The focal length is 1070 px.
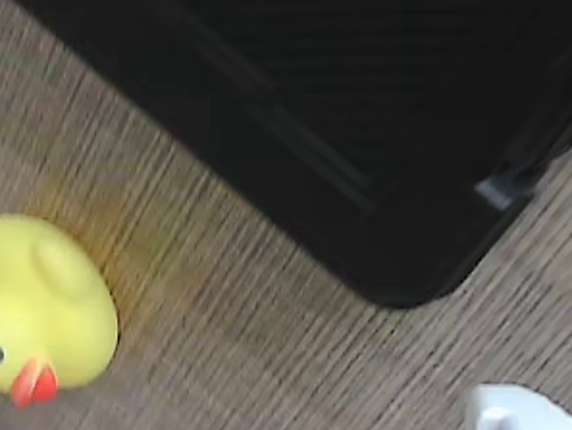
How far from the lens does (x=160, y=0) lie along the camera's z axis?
141 millimetres

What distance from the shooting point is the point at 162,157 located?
0.538 feet

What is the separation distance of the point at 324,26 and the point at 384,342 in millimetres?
55

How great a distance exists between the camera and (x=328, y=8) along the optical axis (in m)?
0.131

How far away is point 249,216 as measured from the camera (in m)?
0.163

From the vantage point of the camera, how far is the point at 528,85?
0.407 ft

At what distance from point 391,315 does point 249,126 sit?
0.038m

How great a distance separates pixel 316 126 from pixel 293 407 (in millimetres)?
59

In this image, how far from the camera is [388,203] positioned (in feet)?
0.461

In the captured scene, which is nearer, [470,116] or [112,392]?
[470,116]

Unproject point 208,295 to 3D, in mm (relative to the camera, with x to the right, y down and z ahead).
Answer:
(-13, 13, 174)

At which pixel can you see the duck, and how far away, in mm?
[29,307], 173 mm

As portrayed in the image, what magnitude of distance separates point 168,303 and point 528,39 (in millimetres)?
83

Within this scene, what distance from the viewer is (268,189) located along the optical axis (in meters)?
0.148

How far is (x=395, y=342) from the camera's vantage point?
6.42 inches

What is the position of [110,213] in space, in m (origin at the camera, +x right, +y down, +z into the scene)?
(-0.029, 0.000, 0.174)

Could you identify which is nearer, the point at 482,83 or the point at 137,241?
the point at 482,83
